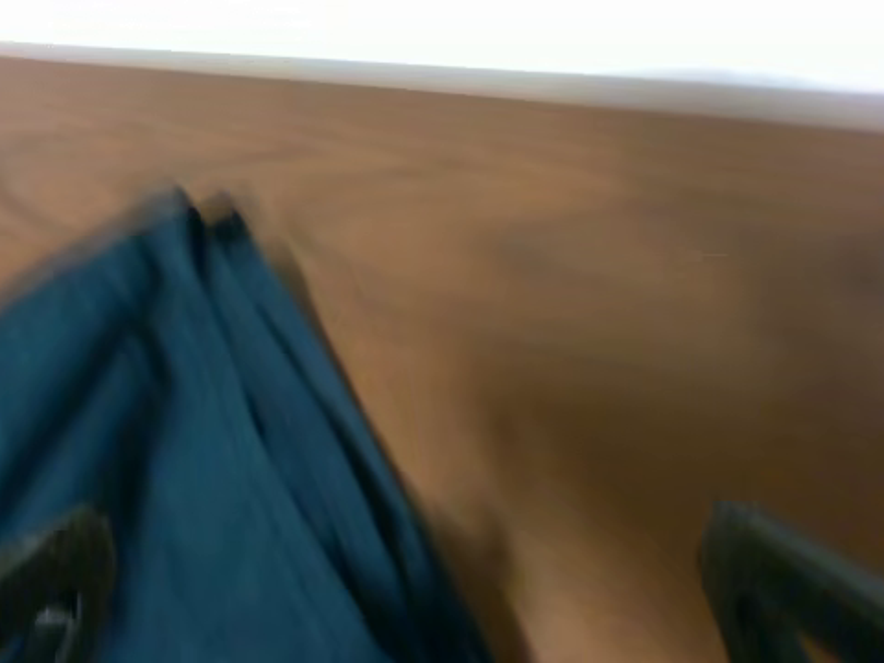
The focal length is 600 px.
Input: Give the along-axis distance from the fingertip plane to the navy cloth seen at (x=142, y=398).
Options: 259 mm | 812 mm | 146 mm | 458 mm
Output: 146 mm
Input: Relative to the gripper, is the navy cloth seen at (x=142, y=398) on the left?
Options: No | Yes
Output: Yes
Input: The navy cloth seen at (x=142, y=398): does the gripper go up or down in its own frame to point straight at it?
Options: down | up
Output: down
